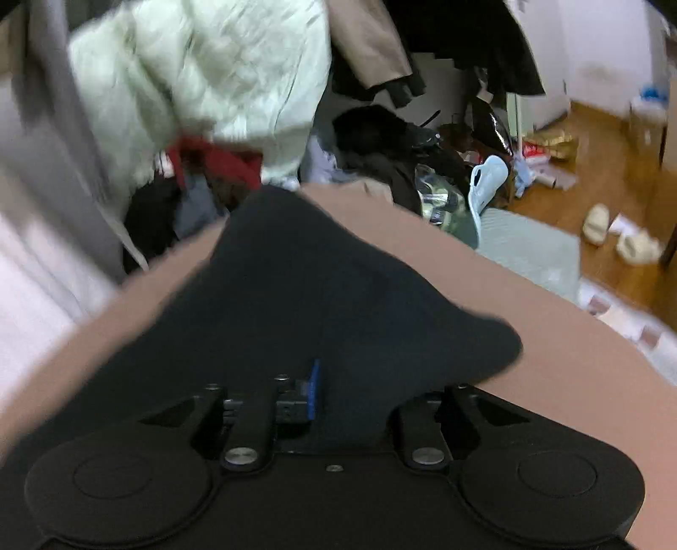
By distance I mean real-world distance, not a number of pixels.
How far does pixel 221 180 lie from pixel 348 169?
41.2 centimetres

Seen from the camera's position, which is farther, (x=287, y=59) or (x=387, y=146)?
(x=387, y=146)

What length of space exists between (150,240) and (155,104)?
0.283m

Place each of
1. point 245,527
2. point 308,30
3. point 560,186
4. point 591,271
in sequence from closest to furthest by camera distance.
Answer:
point 245,527, point 308,30, point 591,271, point 560,186

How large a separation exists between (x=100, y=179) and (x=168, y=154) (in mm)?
155

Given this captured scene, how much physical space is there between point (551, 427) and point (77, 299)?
0.706m

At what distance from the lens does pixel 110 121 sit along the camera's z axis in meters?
0.389

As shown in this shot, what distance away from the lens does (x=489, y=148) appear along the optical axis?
102.9 centimetres

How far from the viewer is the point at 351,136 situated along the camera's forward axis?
85.2cm

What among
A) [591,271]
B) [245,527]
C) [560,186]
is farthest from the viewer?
[560,186]

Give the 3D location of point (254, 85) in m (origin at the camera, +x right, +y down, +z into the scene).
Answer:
(-0.150, -0.404, 0.495)

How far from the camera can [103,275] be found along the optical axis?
1.901 ft

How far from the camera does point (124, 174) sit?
0.484m

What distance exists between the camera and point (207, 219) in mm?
581

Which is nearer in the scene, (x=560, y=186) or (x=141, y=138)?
(x=141, y=138)

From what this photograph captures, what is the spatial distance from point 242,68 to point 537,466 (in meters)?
0.658

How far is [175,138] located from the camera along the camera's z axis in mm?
532

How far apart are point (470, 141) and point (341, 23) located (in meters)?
0.772

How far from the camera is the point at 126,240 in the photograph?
1.851 feet

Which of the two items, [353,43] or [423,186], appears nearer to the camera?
[353,43]

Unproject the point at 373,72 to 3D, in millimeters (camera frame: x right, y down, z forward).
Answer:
(88, -479, 552)

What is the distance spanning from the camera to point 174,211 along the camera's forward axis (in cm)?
56.6

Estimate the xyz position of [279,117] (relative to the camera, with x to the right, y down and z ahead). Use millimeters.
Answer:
(-104, -352, 548)
